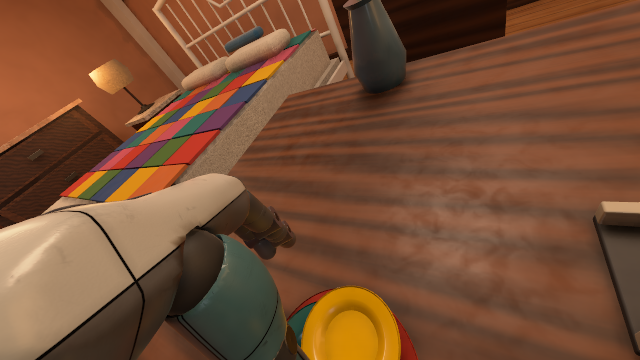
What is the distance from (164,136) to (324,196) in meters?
1.728

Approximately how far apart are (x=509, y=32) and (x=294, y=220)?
2384 millimetres

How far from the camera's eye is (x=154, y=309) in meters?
0.067

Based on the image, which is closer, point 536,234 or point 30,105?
point 536,234

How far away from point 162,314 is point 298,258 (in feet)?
0.896

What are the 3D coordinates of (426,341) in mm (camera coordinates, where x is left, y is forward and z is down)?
(-95, 213, 145)

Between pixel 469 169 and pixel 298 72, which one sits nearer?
pixel 469 169

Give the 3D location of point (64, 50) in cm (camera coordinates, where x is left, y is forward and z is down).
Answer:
(349.9, 326.0, -177.3)

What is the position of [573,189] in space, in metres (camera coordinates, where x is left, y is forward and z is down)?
(-0.259, 0.244, 0.010)

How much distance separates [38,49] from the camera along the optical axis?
306.7cm

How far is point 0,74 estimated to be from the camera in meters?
2.822

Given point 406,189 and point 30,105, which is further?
point 30,105

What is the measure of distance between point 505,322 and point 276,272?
25.6 cm

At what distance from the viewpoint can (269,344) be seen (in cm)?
9.7

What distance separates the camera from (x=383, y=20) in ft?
1.520

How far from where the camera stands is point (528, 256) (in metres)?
0.223

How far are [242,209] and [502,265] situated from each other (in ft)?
0.804

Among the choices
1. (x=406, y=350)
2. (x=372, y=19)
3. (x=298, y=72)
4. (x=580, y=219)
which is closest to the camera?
(x=406, y=350)

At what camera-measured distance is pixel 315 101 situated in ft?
2.204

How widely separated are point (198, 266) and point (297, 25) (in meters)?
3.366

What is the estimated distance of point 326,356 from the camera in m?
0.206

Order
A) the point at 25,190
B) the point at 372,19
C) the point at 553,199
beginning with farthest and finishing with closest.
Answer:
the point at 25,190 > the point at 372,19 > the point at 553,199

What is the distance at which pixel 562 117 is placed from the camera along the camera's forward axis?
11.96 inches
